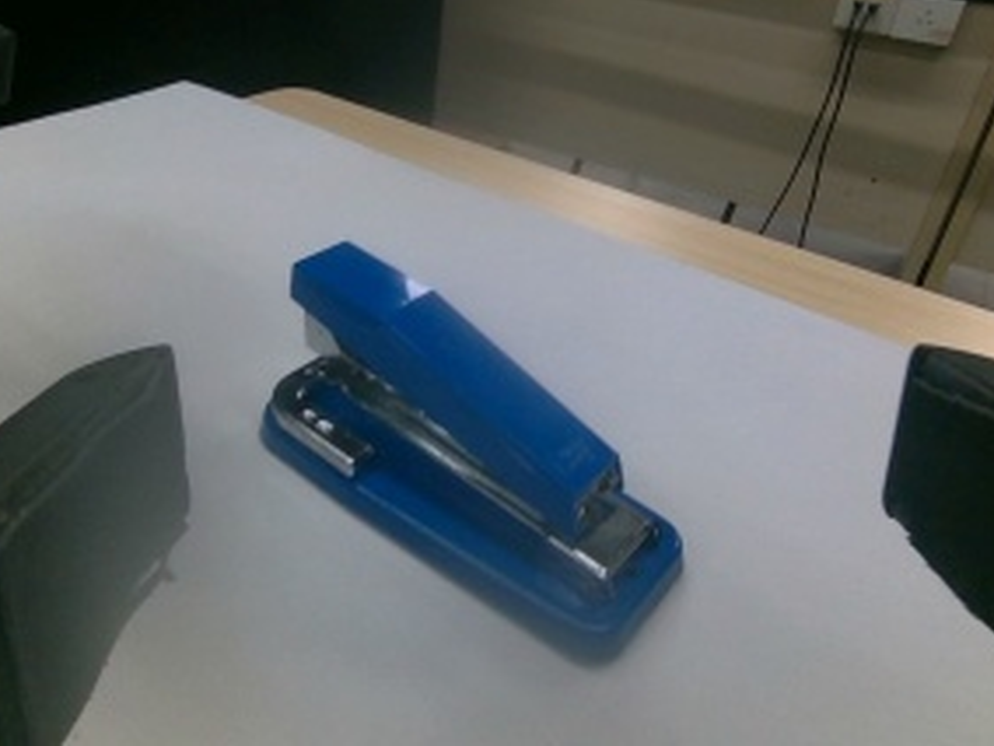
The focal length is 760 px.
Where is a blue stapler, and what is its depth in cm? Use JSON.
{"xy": [411, 422], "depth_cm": 22.2}
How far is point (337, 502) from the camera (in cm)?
22.6
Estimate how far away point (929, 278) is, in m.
1.310
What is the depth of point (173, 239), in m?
0.355
